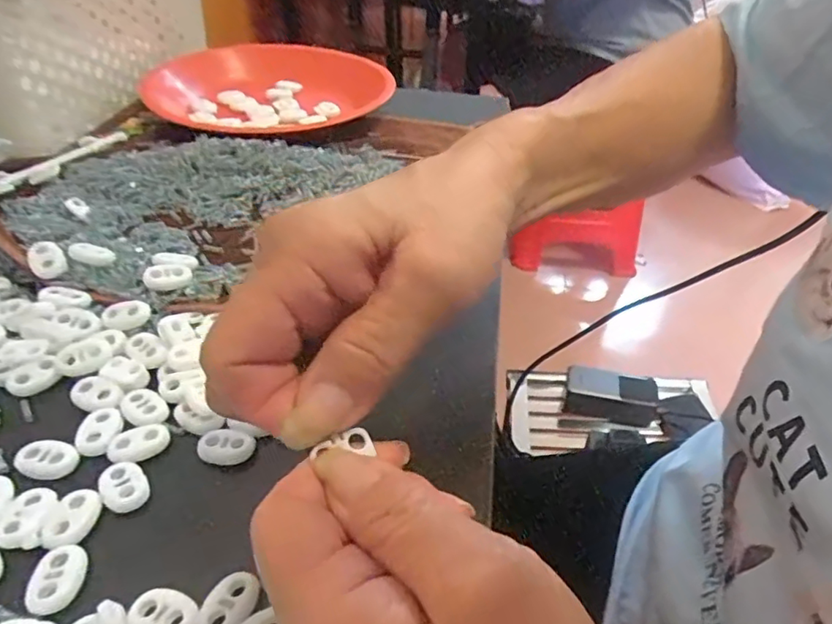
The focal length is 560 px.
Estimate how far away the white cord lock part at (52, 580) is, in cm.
19.5
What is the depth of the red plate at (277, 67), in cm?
53.2
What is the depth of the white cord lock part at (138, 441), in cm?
23.6
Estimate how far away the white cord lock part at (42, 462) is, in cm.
22.9
